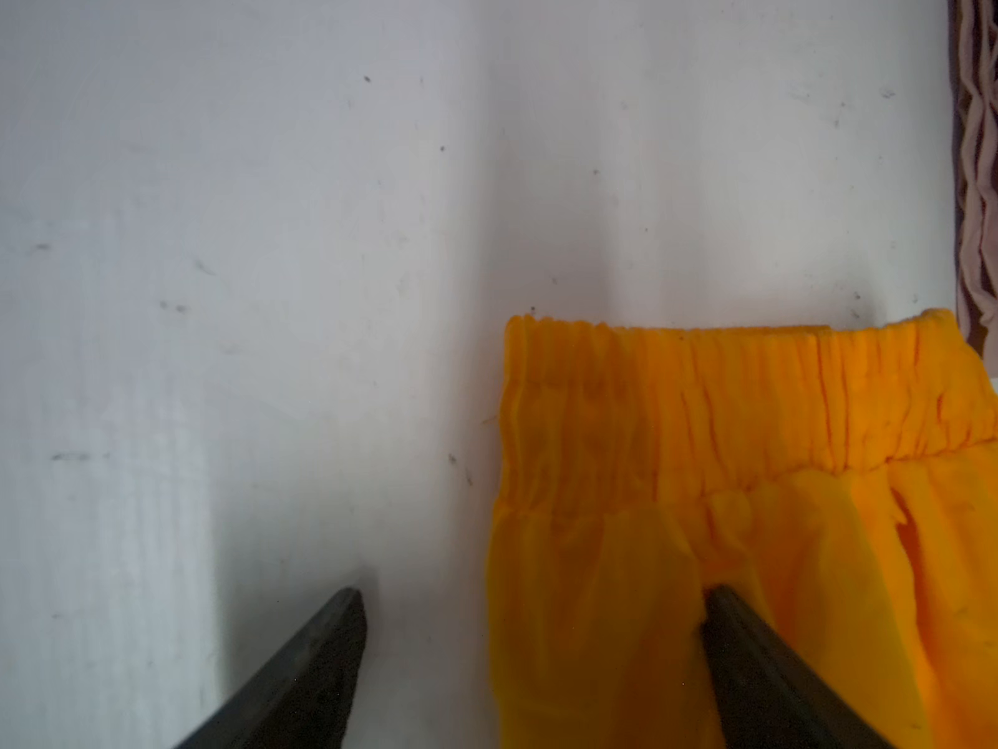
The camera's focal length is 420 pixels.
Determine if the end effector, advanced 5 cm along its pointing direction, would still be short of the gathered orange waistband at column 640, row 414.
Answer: No.
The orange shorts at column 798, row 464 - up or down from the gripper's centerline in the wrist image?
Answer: Go up to aim at the orange shorts.
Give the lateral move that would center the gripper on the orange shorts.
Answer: Something like 7.2 cm right.
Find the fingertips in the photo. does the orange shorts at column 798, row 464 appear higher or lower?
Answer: The orange shorts at column 798, row 464 is higher in the photo.
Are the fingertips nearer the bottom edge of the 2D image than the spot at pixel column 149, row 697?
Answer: No.
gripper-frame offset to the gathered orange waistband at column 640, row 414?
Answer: Move 2.7 cm right, 3.2 cm up and 2.5 cm forward.
